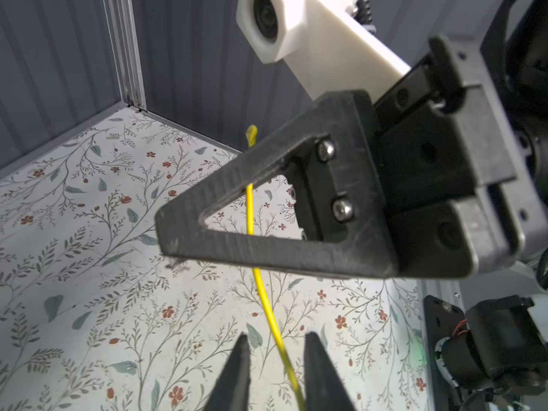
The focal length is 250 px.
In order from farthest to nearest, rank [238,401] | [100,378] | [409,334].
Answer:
[409,334] > [100,378] > [238,401]

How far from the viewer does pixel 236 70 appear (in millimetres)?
524

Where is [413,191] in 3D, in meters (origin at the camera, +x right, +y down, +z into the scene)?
(0.047, -0.004, 0.084)

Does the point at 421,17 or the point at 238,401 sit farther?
the point at 421,17

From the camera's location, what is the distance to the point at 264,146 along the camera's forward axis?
92 mm

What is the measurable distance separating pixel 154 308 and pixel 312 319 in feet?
0.731

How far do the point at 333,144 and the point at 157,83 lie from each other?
64.8cm

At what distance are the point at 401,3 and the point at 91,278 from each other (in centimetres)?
58.1

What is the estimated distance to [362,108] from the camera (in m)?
0.094

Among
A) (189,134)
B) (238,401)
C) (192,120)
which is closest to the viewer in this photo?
(238,401)

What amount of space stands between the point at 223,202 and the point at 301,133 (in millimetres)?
37

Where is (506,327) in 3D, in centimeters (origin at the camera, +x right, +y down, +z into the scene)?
(26.8, 13.1, 29.0)

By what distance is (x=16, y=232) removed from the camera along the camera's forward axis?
359 millimetres

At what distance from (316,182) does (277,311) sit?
31.7 centimetres

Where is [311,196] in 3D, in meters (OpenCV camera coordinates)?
(0.016, -0.004, 0.109)

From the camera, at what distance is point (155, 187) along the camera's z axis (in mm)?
464

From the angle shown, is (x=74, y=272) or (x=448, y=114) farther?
(x=74, y=272)

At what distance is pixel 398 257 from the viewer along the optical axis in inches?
3.40

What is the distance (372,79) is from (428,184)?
5.3 cm

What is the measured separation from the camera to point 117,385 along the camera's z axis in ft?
0.933

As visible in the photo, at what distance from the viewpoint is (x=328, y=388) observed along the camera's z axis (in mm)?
68

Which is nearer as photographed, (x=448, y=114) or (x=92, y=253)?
(x=448, y=114)

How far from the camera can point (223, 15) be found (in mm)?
468
